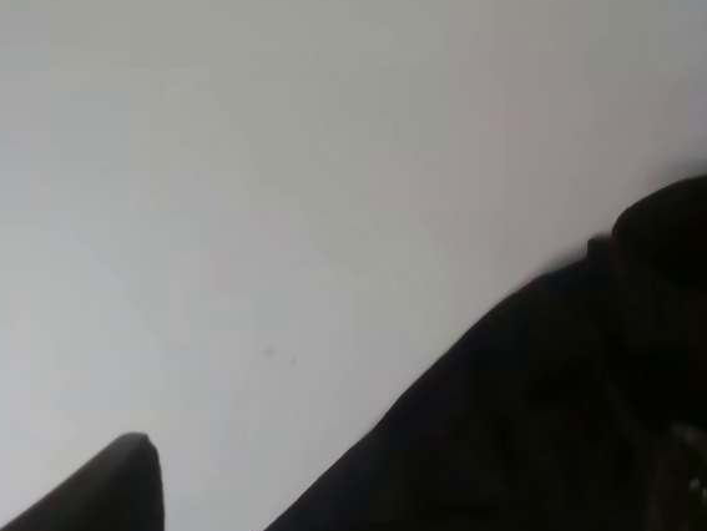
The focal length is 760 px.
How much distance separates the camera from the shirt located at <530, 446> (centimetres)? 27.0 cm
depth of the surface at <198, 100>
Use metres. 0.261 m
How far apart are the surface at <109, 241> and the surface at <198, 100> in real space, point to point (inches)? 2.3 in
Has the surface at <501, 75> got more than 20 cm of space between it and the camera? Yes
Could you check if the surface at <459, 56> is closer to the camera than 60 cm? Yes
